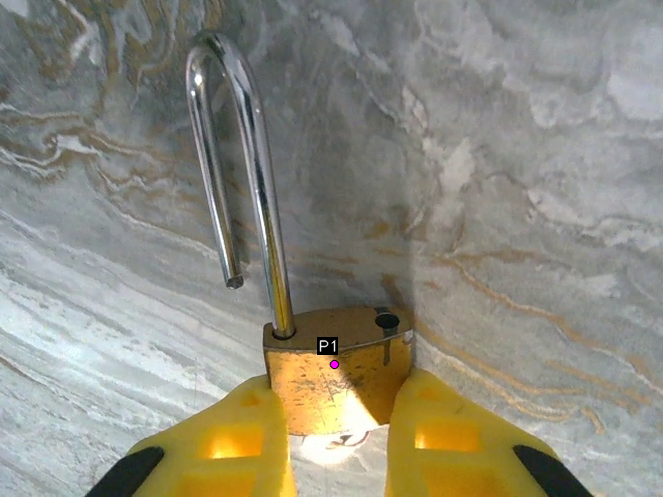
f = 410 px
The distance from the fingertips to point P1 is nineteen millimetres.
